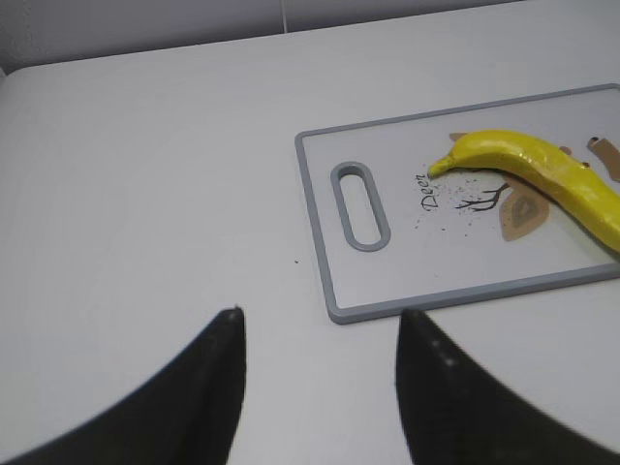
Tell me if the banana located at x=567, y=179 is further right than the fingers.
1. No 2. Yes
2
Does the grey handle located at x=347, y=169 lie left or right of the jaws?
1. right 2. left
1
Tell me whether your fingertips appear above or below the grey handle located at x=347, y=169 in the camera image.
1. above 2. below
2
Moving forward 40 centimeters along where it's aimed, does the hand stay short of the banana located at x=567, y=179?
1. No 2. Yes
1
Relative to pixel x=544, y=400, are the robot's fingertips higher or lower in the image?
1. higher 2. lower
1
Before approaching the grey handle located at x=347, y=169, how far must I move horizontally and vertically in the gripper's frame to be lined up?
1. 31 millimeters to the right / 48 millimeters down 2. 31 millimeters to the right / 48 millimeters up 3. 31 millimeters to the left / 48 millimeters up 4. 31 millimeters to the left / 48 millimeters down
1
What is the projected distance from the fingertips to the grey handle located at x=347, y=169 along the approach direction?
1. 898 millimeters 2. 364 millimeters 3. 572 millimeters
2
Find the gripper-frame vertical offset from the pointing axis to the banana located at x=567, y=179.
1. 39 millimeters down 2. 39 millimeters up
1
